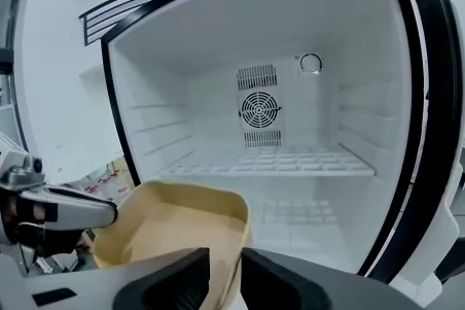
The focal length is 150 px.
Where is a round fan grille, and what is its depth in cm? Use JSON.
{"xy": [256, 108], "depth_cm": 33.1}
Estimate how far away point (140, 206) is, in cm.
18.0
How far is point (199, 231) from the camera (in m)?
0.157
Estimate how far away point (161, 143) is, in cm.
29.1
